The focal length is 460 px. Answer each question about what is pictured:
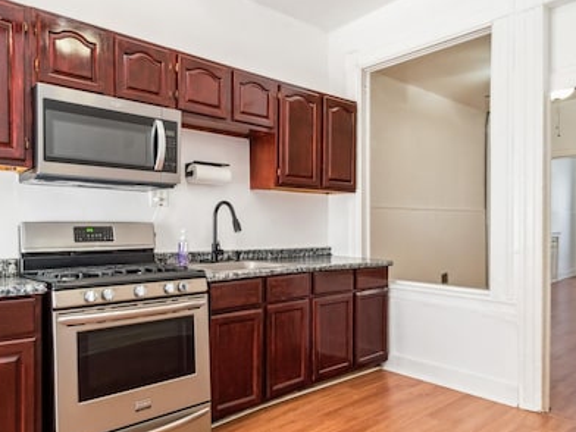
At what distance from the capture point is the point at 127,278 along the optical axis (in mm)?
2062

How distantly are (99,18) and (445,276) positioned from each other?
4337mm

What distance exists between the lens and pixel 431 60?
435 cm

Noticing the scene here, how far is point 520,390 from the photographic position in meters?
3.05

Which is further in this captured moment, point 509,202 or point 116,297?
point 509,202

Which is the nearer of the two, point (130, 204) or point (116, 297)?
point (116, 297)

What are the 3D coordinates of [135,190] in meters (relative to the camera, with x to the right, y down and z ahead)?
(-0.94, -0.16, 2.75)

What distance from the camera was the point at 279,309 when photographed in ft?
9.25

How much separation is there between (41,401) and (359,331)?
2.19 m

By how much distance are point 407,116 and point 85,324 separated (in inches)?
157

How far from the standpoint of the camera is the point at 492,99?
3212 mm

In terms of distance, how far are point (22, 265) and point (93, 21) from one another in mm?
1483

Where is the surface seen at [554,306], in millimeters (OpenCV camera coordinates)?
(3616, 1240, 6826)

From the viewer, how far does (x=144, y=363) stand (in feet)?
6.92

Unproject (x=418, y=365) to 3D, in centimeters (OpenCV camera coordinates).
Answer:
(95, 111, 360)

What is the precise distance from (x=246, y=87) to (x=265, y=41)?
2.67 feet

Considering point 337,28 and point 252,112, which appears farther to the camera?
point 337,28

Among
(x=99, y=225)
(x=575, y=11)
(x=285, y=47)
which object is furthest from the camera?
(x=285, y=47)

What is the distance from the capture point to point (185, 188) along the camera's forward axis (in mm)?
3047

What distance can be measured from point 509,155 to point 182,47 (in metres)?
2.23

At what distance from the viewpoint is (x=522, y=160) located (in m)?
3.05

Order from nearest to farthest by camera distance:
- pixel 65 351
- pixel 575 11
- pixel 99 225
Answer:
1. pixel 65 351
2. pixel 99 225
3. pixel 575 11

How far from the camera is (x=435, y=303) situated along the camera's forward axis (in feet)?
11.6
